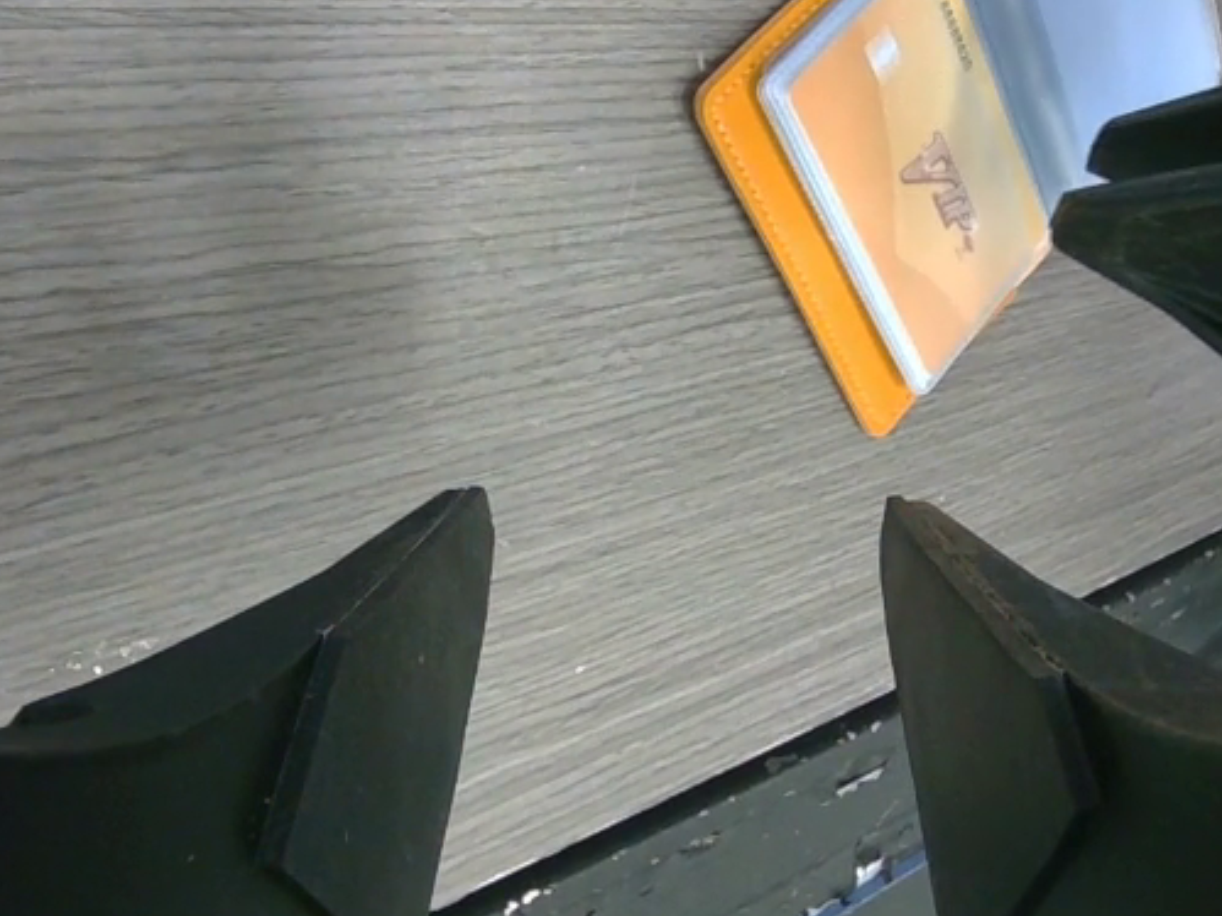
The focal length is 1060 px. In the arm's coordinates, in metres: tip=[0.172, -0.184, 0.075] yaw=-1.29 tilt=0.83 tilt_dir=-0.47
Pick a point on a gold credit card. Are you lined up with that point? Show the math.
Gold credit card: pixel (934, 209)
Where the gripper would land if lowered straight down: (474, 397)
Error right in the image ≈ 0.111 m
Error up in the image ≈ 0.027 m
Image right, in the arm's axes = (cos(yaw), sin(yaw)) = (cos(-1.29), sin(-1.29)) = (0.277, -0.961)
Image up, in the arm's axes = (-sin(yaw), cos(yaw)) = (0.961, 0.277)
Move = error right × image right + error up × image up = 0.111 × (0.277, -0.961) + 0.027 × (0.961, 0.277) = (0.057, -0.099) m
Target = tip + move = (0.172, -0.184) + (0.057, -0.099) = (0.229, -0.283) m
Length of the move = √(0.057² + (-0.099)²) = 0.114 m
Lined up (within 0.02 m)? 0.114 ≥ 0.02, so no
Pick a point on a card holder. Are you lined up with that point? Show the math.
Card holder: pixel (1007, 18)
Where the gripper would land if lowered straight down: (474, 397)
Error right in the image ≈ 0.133 m
Error up in the image ≈ 0.070 m
Image right, in the arm's axes = (cos(yaw), sin(yaw)) = (cos(-1.29), sin(-1.29)) = (0.277, -0.961)
Image up, in the arm's axes = (-sin(yaw), cos(yaw)) = (0.961, 0.277)
Move = error right × image right + error up × image up = 0.133 × (0.277, -0.961) + 0.070 × (0.961, 0.277) = (0.104, -0.108) m
Target = tip + move = (0.172, -0.184) + (0.104, -0.108) = (0.276, -0.292) m
Length of the move = √(0.104² + (-0.108)²) = 0.150 m
Lined up (within 0.02 m)? 0.150 ≥ 0.02, so no
